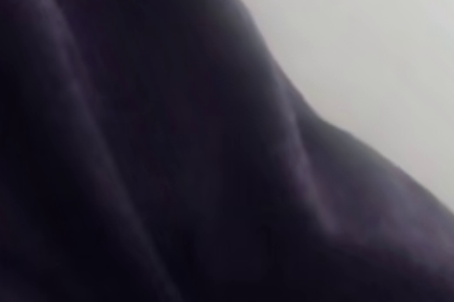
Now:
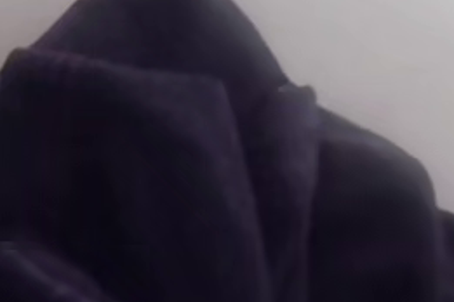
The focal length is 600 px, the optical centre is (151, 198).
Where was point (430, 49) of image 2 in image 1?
out of view
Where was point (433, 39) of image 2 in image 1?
out of view
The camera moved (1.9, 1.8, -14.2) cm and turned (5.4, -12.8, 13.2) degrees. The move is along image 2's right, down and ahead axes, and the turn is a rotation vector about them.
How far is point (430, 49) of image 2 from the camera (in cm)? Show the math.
Same point in image 1: out of view, so can't triangulate
Depth by eye ≈ 27.7 cm
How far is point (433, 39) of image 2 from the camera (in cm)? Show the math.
Same point in image 1: out of view, so can't triangulate
Depth by eye ≈ 27.9 cm
